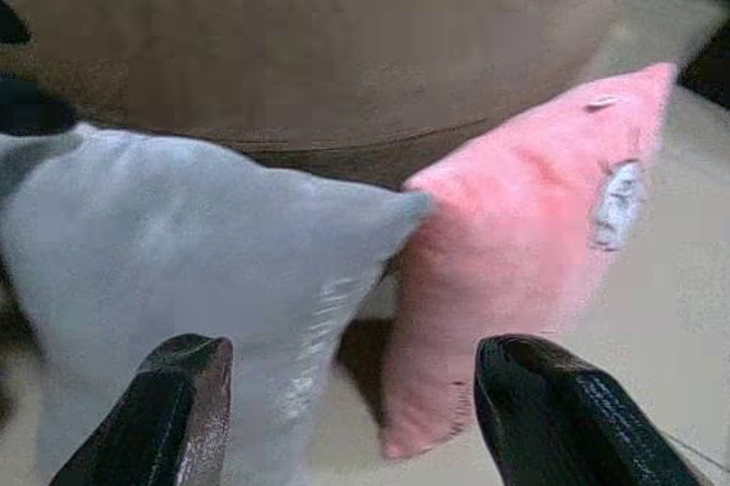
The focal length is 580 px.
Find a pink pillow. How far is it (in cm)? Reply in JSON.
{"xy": [537, 202], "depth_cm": 41.6}
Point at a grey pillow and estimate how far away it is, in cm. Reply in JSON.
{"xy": [137, 239], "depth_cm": 32.0}
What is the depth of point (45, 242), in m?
0.320
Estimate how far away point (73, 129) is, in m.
0.309
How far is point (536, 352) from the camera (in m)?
0.083
